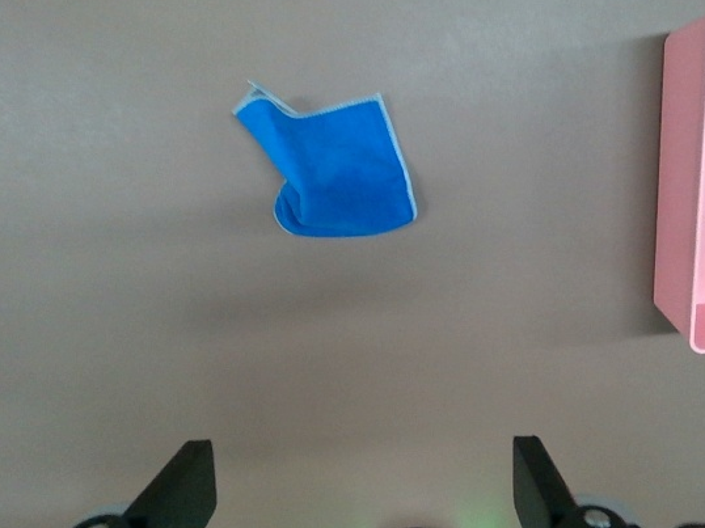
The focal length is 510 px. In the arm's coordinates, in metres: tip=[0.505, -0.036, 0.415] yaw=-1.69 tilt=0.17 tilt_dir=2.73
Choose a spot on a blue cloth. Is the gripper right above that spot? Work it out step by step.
Blue cloth: pixel (337, 156)
Going straight down, the gripper lands at: (403, 213)
Error right in the picture ≈ -0.071 m
Error up in the picture ≈ 0.061 m
Picture right, in the arm's axes = (cos(yaw), sin(yaw)) = (cos(-1.69), sin(-1.69)) = (-0.119, -0.993)
Picture up, in the arm's axes = (-sin(yaw), cos(yaw)) = (0.993, -0.119)
Move = error right × picture right + error up × picture up = -0.071 × (-0.119, -0.993) + 0.061 × (0.993, -0.119) = (0.069, 0.063) m
Goal = tip + move = (0.505, -0.036) + (0.069, 0.063) = (0.574, 0.027) m
Length of the move = √(0.069² + 0.063²) = 0.093 m
Lined up (within 0.02 m)? 0.093 ≥ 0.02, so no
